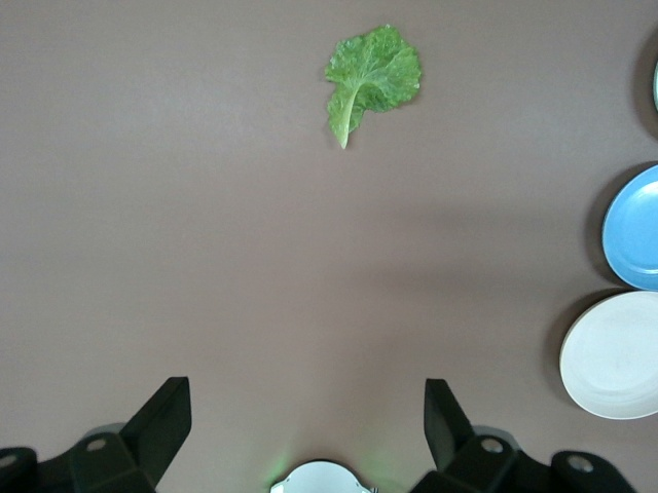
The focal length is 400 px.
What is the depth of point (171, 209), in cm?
62.2
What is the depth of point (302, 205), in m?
0.615
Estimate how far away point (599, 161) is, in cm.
58.7
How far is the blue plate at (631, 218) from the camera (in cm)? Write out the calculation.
Physical span ≈ 15.5 cm
Edge pixels: (630, 182), (630, 283)
Span in pixels = 283 - 182 = 101 px
Depth = focal length * physical span / span in pixels = 400 * 15.5 / 101 = 61.4 cm
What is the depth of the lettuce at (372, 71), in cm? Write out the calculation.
Physical span ≈ 13.8 cm
Edge pixels: (327, 106), (408, 45)
Span in pixels = sqrt((408 - 327)^2 + (106 - 45)^2) = 101 px
Depth = focal length * physical span / span in pixels = 400 * 13.8 / 101 = 54.7 cm
